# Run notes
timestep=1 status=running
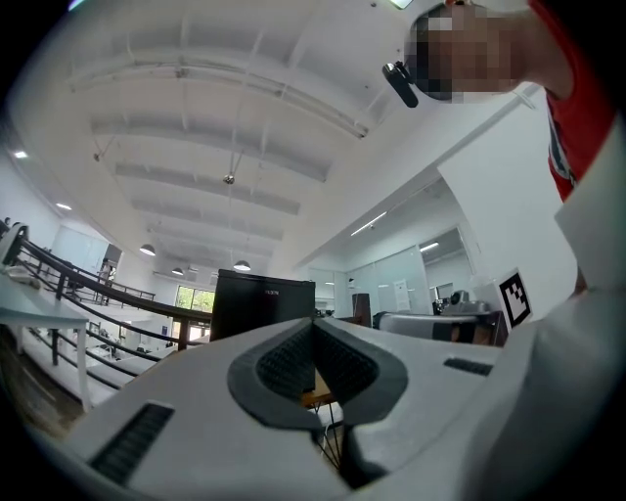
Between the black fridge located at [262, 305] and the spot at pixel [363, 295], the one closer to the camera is the black fridge located at [262, 305].
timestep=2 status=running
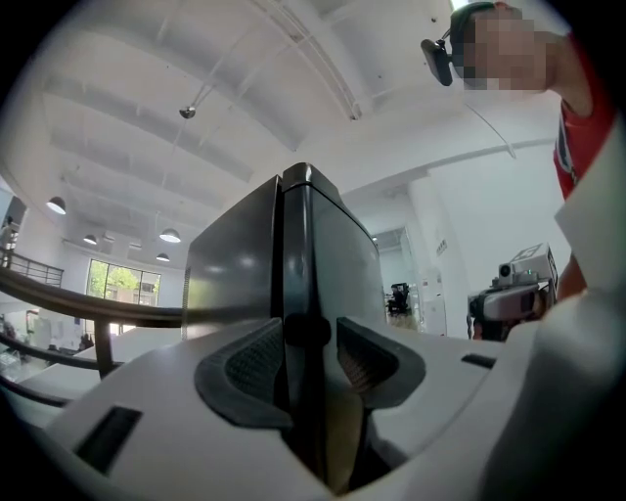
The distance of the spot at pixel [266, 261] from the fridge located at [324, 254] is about 0.05 m.
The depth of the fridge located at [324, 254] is 0.12 m.
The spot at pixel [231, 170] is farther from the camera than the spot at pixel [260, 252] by 2.62 m.
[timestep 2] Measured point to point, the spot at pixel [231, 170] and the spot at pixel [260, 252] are 3.56 m apart.
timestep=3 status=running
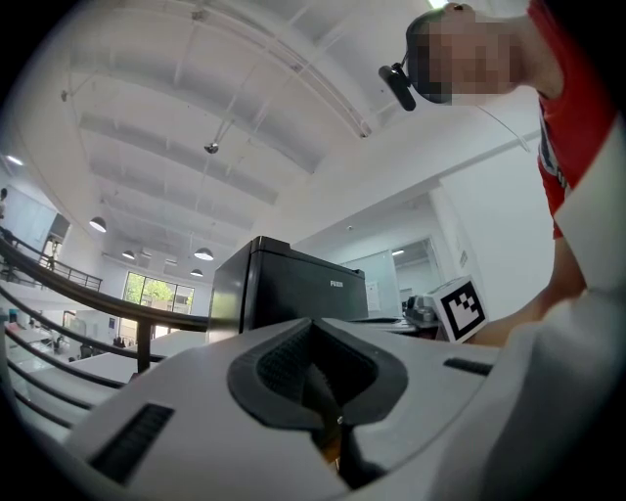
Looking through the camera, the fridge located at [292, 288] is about 0.27 m away.
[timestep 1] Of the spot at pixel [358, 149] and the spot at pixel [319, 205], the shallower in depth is the spot at pixel [358, 149].
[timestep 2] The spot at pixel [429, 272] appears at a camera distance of 1.81 m.
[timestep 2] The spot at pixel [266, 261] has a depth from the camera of 0.13 m.
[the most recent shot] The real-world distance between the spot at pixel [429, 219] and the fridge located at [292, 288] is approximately 3.61 m.
